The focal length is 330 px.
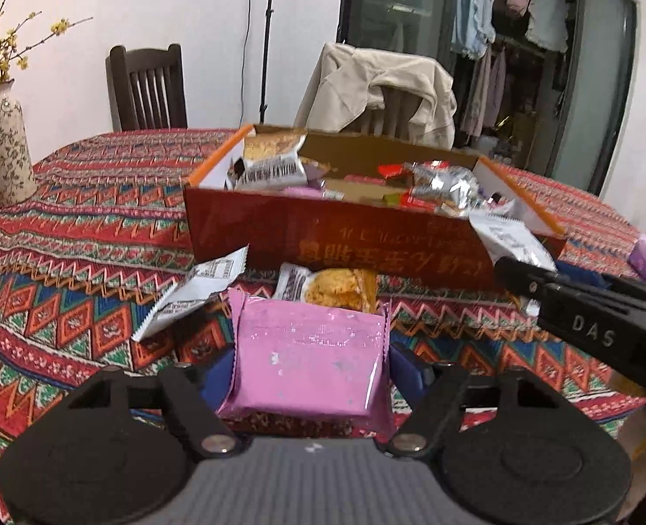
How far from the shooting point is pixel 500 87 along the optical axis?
8.201 feet

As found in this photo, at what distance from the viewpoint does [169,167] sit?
0.440 metres

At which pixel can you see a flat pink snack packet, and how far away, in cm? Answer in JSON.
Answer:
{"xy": [309, 357], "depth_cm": 13.7}

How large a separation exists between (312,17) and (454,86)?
189.2 centimetres

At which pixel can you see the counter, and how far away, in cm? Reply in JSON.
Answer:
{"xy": [77, 240], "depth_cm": 26.7}

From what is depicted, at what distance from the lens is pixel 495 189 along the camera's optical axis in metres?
0.360

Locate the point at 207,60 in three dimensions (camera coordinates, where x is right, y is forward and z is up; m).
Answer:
(-0.493, 1.157, 0.879)

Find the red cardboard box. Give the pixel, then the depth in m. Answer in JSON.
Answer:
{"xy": [340, 244], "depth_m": 0.242}

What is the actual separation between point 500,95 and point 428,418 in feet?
11.267

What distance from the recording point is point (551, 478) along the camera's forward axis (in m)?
0.039

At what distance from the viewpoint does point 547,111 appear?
276.1cm

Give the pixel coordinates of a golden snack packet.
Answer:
[331, 285]

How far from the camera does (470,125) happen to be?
278.6cm

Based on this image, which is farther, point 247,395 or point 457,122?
point 457,122

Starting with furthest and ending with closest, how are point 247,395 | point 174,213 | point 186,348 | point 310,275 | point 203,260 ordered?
1. point 174,213
2. point 203,260
3. point 310,275
4. point 186,348
5. point 247,395

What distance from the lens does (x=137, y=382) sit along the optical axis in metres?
0.083

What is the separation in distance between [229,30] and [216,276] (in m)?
1.583

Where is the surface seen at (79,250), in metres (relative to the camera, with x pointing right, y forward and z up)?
(-0.234, 0.252, 0.013)

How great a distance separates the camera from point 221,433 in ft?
0.205

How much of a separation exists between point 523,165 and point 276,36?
10.562ft

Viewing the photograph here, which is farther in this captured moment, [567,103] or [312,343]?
[567,103]
